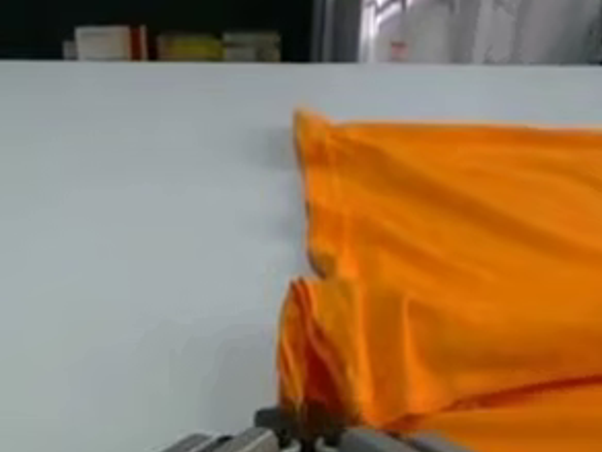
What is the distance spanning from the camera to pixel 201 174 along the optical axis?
0.38m

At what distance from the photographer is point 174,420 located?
217 mm

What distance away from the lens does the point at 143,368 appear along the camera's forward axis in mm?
238

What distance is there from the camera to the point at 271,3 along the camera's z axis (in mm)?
1804

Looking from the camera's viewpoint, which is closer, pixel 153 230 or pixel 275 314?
pixel 275 314

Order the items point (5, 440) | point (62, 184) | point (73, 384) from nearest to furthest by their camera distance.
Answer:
point (5, 440), point (73, 384), point (62, 184)

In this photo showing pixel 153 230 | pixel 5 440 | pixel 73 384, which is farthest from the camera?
pixel 153 230

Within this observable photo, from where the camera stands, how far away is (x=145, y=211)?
34.0cm

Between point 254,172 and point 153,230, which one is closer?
point 153,230

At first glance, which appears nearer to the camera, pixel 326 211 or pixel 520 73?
pixel 326 211

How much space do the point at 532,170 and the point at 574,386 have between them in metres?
0.18

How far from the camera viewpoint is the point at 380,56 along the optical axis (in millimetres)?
1570

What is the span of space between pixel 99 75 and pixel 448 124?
27.7cm

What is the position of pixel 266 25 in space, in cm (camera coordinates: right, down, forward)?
(-9.4, -53.0, 182.4)

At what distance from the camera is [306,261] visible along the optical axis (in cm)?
30.6

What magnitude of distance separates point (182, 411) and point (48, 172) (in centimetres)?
21.0

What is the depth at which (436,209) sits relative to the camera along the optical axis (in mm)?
352

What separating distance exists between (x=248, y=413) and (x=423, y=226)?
0.491ft

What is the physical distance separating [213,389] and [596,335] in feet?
0.46

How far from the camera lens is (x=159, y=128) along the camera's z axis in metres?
0.44

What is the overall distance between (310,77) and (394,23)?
1.08 m

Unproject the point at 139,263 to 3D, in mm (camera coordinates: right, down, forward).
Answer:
(-73, 17, 299)

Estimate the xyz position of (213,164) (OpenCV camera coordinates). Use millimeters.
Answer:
(-51, -35, 393)
